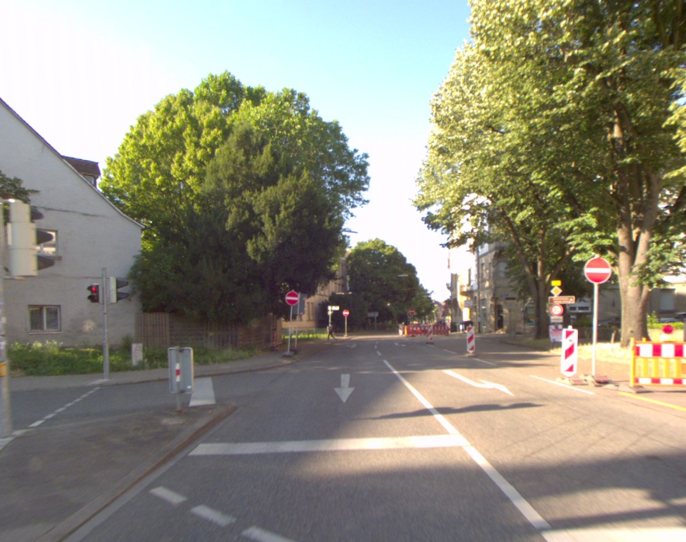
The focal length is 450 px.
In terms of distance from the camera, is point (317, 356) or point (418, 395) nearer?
point (418, 395)

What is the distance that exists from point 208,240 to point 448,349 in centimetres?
1332

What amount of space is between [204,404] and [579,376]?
10.3 meters

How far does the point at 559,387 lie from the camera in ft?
33.6

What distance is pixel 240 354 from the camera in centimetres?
1916

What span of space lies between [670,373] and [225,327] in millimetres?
17708

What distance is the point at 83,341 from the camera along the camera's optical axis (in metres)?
20.7

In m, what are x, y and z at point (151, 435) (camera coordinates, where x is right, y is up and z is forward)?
(-2.80, -2.40, 6.34)

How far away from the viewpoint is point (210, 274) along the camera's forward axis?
63.8ft

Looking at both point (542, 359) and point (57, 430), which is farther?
point (542, 359)

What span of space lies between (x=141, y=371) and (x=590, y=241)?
17.9 m

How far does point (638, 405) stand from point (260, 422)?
23.1 feet

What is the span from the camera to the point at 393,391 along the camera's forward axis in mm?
10293

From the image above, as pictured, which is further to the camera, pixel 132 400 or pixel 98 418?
pixel 132 400

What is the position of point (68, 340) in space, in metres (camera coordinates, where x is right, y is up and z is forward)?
(-12.50, -3.21, 20.36)

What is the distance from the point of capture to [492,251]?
46.5 m

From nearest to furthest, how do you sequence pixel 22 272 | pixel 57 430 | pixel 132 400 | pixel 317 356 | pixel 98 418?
pixel 22 272 < pixel 57 430 < pixel 98 418 < pixel 132 400 < pixel 317 356

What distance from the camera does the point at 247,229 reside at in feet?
68.7

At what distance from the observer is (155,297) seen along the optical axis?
2158 centimetres

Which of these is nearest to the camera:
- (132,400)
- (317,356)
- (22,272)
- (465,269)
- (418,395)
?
(22,272)

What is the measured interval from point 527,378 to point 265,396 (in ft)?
23.4

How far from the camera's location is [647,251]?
17119 mm

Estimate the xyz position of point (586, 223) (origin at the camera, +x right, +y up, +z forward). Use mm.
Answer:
(9919, 1868, 18408)
